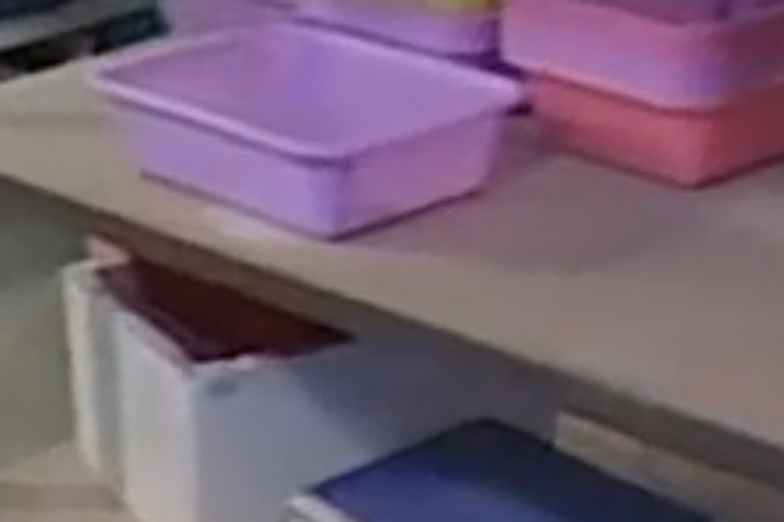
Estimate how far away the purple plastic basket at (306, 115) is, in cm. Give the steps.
Edges: (98, 70), (492, 176)
Actual size ~ 28.6 cm
Apparent size = sqrt((492 - 98)**2 + (176 - 70)**2) = 408 px
Focal length ~ 2030 px
Depth = focal length * actual size / apparent size = 2030 * 28.6 / 408 = 142.3 cm
